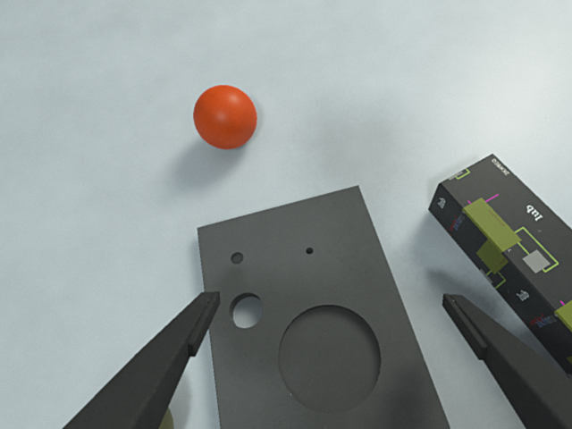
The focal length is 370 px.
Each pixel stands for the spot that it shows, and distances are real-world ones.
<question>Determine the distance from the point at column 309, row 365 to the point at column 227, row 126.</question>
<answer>0.14 metres</answer>
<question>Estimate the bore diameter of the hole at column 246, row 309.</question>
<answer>0.02 metres</answer>
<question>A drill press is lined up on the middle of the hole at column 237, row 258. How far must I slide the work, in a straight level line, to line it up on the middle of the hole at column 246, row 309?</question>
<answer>0.03 metres</answer>
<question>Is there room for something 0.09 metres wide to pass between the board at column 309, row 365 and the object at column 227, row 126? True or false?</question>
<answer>False</answer>
